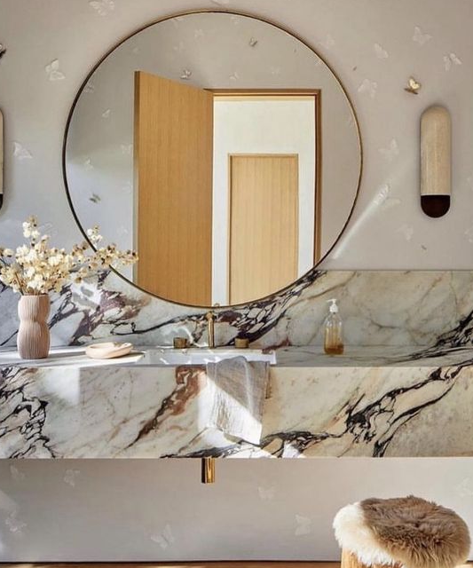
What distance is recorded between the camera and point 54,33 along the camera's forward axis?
282cm

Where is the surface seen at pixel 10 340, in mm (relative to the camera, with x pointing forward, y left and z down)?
(2834, 879, 219)

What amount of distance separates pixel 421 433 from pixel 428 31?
5.06 ft

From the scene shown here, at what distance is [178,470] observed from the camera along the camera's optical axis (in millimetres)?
2883

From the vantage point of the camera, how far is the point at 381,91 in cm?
286

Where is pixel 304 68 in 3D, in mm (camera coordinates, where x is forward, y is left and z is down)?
(2817, -260, -820)

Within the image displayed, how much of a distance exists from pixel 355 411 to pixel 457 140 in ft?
3.92

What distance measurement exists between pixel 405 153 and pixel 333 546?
156 centimetres

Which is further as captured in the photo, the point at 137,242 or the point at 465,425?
the point at 137,242

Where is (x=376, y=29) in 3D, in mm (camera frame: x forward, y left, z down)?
(2849, -538, -977)

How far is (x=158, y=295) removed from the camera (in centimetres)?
284

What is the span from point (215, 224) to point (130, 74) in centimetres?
66

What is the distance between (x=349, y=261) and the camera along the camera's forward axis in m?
2.89

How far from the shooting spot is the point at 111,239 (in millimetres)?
2827

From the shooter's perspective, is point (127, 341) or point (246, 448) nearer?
point (246, 448)

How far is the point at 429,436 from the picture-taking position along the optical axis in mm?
2330

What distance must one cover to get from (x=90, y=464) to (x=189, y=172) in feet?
3.92

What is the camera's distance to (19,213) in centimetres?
284

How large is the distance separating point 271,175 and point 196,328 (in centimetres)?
65

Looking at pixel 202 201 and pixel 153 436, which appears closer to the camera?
pixel 153 436

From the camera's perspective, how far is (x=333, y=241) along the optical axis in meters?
2.86
